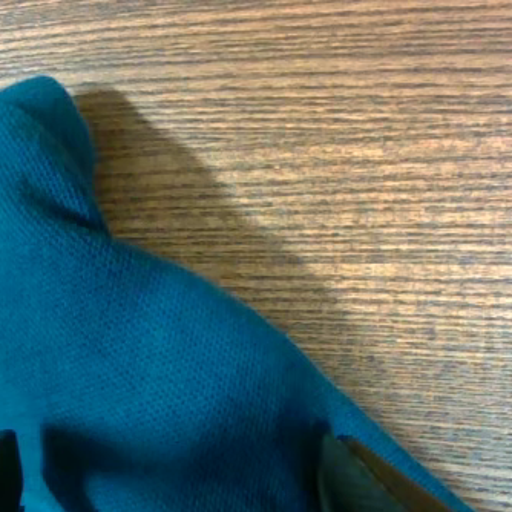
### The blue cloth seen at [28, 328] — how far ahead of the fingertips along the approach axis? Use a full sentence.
Depth-wise, along the approach, the blue cloth lies in front of the fingers by 13 mm.

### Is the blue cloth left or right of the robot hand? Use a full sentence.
In this image, the blue cloth sits on the gripper's left.

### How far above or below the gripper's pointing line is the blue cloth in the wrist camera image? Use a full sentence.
Measured in the wrist cam image, the blue cloth's vertical distance from the end effector's aim line is 21 mm up.

